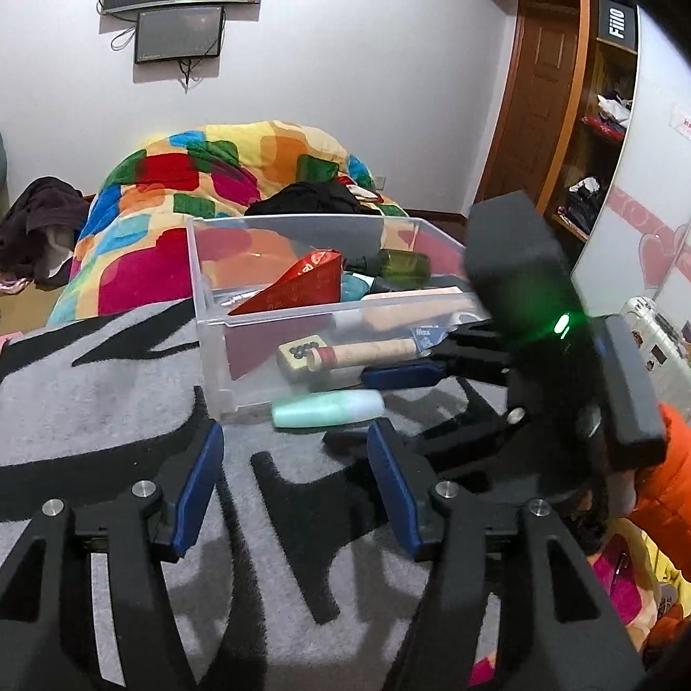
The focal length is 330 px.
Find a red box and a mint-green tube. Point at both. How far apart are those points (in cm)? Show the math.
Red box: at (302, 285), depth ≈ 23.5 cm
Mint-green tube: at (327, 408), depth ≈ 19.6 cm
Offset across the image ≈ 8.3 cm
Depth offset = 23.5 − 19.6 = 3.9 cm
Straight-line distance = √(offset across the image² + depth offset²) = √(8.3² + 3.9²) = 9.2 cm
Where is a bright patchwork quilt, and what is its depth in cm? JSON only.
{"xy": [212, 176], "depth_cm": 71.1}
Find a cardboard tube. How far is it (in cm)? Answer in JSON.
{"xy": [366, 351], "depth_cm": 19.9}
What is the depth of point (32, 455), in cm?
14.7
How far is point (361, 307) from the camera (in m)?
0.173
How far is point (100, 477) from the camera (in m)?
0.151
